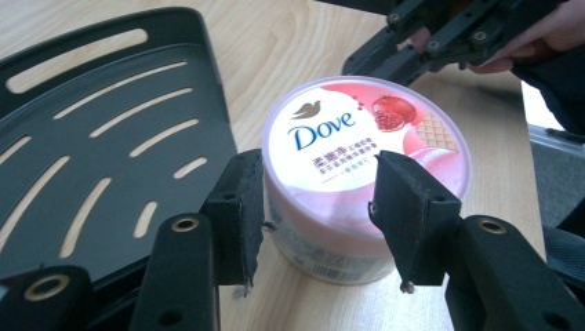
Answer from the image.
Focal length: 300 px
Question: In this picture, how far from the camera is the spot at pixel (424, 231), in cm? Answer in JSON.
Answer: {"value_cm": 7.4}

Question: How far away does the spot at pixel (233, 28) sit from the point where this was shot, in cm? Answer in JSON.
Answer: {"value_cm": 32.9}

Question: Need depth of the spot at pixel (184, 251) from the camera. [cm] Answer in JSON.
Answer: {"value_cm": 6.2}

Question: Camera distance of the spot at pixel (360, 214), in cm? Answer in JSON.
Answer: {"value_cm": 11.0}

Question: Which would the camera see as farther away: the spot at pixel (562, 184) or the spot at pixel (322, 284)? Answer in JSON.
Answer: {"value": "spot at pixel (562, 184)"}

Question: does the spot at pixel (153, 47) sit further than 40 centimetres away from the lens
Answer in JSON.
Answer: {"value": false}

